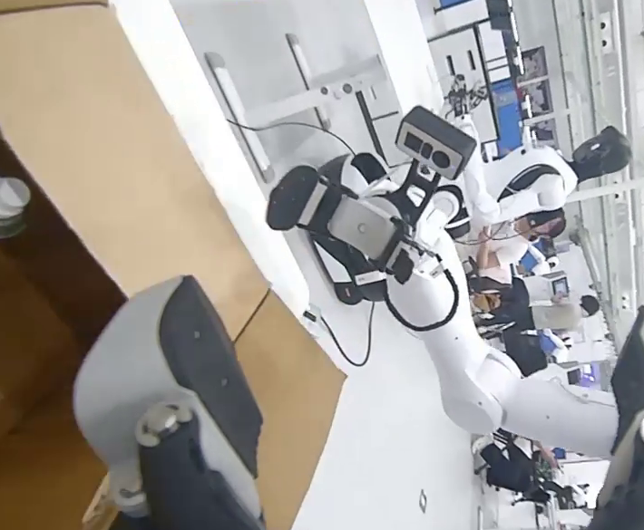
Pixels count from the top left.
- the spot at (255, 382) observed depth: 35 centimeters
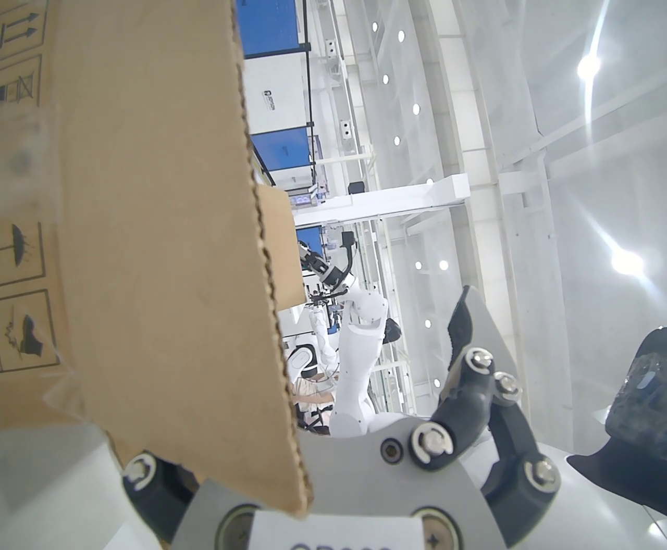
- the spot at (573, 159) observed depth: 348 centimeters
